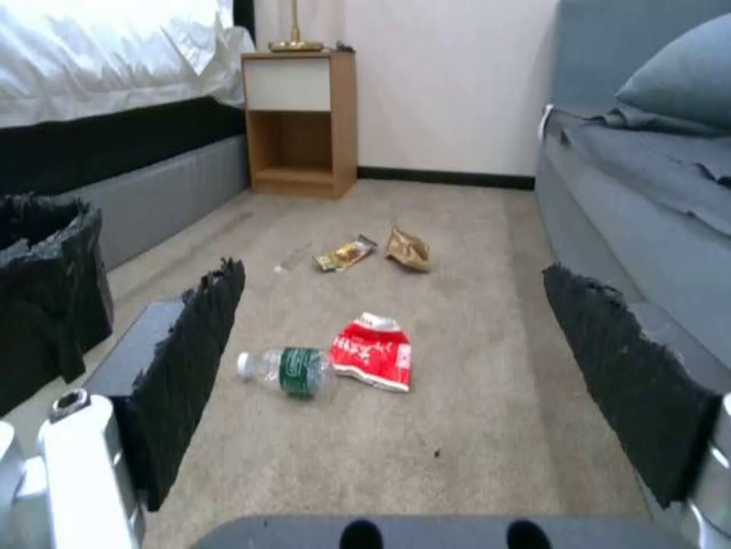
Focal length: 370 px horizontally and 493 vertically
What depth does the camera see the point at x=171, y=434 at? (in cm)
7.6 cm.
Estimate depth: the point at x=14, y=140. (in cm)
82.7 cm.
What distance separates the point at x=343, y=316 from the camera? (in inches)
34.1 in.
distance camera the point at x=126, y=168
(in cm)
110.6 cm.
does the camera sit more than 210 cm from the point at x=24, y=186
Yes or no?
No.
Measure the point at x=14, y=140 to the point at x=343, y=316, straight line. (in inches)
31.3 in.
